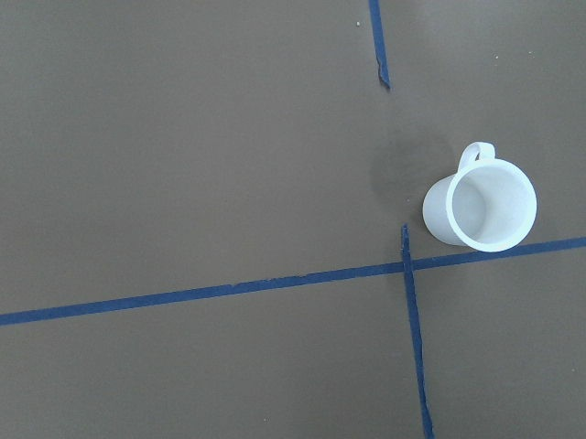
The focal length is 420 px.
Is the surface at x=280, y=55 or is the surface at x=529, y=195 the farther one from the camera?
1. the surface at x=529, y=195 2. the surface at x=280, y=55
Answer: 2
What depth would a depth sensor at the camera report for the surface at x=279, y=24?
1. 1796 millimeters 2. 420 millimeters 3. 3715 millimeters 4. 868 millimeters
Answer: 2
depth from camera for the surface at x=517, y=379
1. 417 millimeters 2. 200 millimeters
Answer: 1
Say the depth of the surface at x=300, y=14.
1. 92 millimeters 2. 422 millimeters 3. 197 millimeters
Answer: 2
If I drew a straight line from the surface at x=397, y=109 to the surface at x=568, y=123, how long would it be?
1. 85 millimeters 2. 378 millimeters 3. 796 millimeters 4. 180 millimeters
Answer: 4
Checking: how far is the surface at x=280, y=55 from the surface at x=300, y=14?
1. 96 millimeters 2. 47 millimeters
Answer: 2
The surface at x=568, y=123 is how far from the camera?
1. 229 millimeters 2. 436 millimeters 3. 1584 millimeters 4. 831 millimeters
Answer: 2
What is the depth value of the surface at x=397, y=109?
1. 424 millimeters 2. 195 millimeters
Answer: 1
